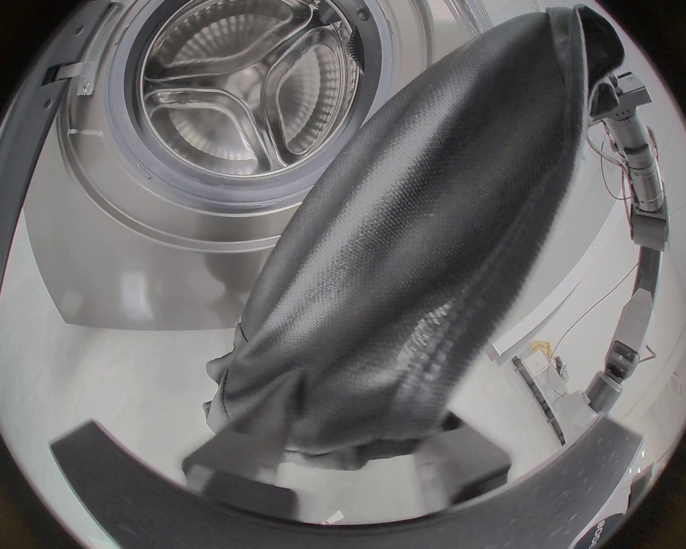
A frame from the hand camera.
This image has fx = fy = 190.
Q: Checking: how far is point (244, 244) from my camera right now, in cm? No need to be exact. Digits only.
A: 25
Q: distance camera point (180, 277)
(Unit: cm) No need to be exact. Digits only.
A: 22
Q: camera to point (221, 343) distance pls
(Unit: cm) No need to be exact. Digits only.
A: 35
